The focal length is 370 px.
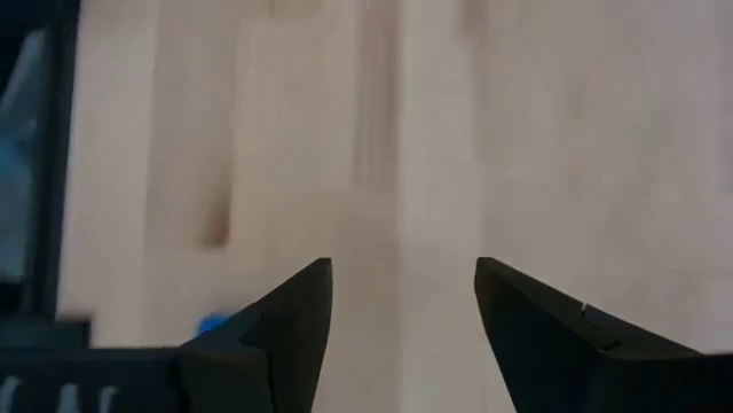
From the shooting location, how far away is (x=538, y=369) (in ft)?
0.241

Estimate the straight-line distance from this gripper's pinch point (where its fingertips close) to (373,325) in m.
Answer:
0.105

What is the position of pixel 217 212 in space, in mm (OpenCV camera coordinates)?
(-86, 3, 211)

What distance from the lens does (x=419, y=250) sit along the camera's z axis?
0.208 meters

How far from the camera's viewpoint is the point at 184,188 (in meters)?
0.212

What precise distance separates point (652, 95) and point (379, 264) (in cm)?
19.0

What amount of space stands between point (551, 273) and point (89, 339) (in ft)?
0.849

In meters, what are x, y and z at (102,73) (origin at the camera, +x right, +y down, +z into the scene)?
(-0.160, -0.080, 0.220)

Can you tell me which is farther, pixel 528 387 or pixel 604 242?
pixel 604 242

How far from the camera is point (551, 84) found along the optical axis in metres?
0.218

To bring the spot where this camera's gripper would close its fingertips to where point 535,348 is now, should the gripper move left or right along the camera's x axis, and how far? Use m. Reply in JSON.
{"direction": "right", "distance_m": 0.023}

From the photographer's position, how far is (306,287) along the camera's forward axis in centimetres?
8.2

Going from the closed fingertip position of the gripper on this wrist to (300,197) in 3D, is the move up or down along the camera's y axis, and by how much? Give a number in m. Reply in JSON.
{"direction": "up", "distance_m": 0.024}

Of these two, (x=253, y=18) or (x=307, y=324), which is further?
(x=253, y=18)

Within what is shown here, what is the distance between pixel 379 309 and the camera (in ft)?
0.669

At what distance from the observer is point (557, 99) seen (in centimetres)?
21.7

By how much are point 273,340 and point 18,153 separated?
0.249m

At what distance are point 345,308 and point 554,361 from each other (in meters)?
0.147

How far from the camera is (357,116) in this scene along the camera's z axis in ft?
0.710

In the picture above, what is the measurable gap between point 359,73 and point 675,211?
7.82 inches

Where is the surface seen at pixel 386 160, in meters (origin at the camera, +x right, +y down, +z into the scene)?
(0.010, -0.027, 0.213)

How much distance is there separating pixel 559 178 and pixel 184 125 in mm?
220

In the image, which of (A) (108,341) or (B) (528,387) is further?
(A) (108,341)

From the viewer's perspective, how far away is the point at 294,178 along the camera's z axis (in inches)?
8.37

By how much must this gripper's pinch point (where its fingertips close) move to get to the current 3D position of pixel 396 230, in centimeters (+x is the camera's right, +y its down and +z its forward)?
(0.5, -0.6, 10.0)
